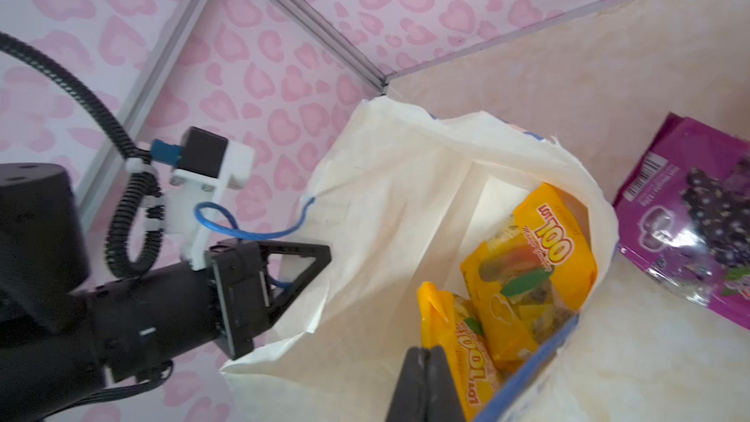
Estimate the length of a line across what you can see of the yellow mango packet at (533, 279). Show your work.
Actual size ≈ 11.6 cm
Opposite edges: (491, 238), (570, 316)
Size in the image = √((570 - 491)² + (316 - 238)²) = 111 px
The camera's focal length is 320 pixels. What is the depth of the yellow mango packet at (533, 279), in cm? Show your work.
Depth = focal length × actual size / size in the image = 320 × 11.6 / 111 = 33.4 cm
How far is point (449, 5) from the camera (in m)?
0.605
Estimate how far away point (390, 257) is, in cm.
36.3
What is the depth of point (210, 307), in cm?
21.3
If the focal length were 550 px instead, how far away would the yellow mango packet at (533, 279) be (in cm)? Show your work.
Depth = focal length × actual size / size in the image = 550 × 11.6 / 111 = 57.5 cm
